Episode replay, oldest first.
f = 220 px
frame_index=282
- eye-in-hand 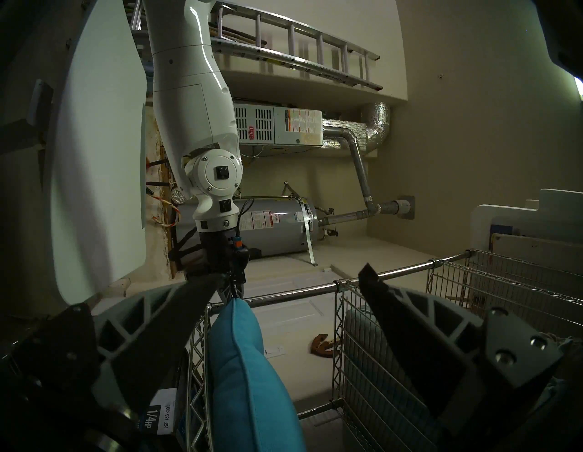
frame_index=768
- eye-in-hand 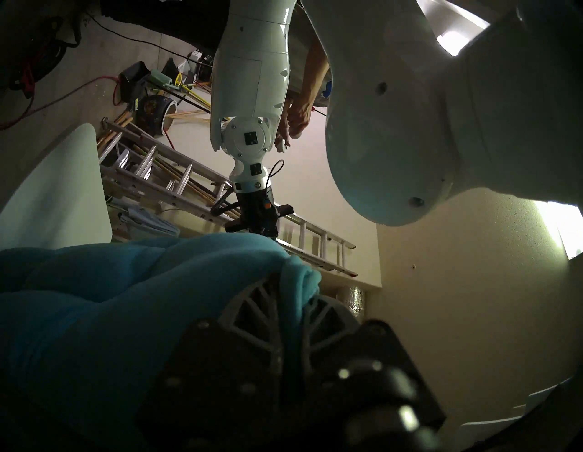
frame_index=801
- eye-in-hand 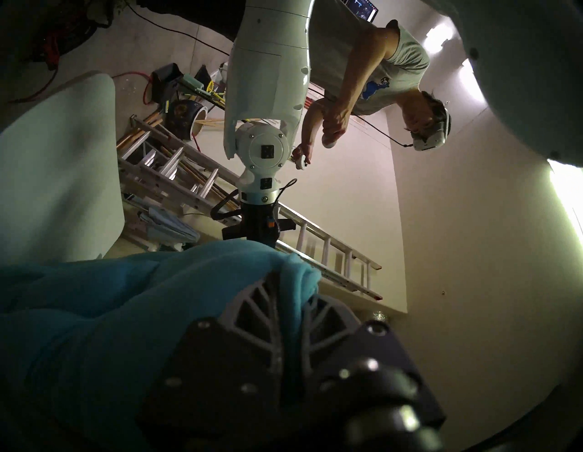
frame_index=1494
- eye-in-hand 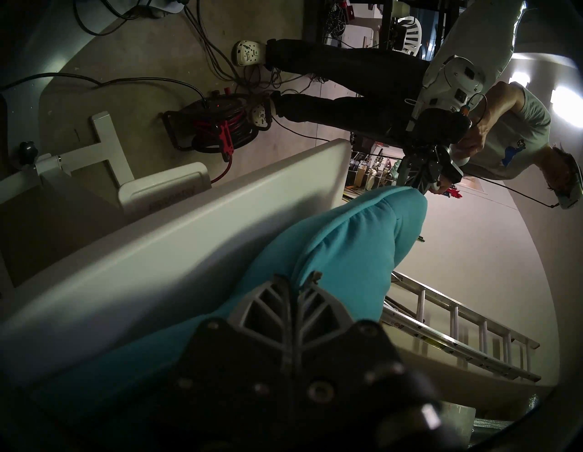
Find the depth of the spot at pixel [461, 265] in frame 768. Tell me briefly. Roughly 73.3in from the viewpoint.
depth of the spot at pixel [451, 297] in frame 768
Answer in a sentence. It's about 72.3in away.
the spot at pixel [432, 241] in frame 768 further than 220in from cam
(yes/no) No.
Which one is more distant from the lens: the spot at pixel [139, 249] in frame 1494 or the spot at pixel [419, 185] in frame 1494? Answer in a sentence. It's the spot at pixel [419, 185] in frame 1494.
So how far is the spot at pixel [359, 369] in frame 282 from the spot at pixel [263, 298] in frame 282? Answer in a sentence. That's roughly 12.8in.
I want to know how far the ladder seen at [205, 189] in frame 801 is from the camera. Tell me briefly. Estimated at 62.9in.
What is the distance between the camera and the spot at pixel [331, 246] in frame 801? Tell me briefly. 90.6in, roughly.
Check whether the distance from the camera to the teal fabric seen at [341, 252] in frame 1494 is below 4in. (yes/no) No.
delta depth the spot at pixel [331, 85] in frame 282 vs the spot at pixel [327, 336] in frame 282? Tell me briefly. 38.7in, approximately.
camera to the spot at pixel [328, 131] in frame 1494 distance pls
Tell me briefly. 98.0in from the camera.
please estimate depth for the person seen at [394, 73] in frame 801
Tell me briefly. 33.4in or so.
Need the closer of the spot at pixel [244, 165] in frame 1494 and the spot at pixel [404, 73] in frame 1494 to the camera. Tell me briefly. The spot at pixel [404, 73] in frame 1494, it seems.
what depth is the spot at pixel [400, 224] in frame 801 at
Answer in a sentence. The spot at pixel [400, 224] in frame 801 sits about 120.9in away.
